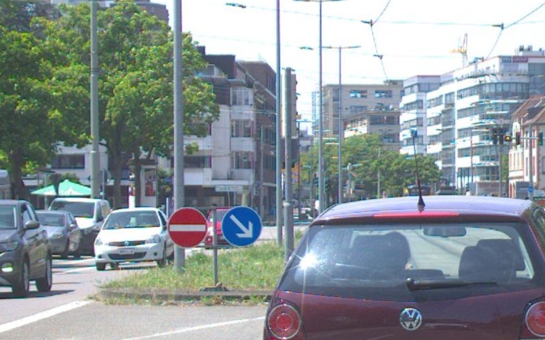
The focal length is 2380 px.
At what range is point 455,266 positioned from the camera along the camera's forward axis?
10984 millimetres

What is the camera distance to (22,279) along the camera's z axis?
123 ft

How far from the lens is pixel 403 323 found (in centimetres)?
1086

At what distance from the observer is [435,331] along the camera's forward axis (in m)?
10.7

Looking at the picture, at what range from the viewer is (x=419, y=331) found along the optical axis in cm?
1077

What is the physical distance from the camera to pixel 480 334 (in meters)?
10.8

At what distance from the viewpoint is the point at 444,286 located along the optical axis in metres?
11.2
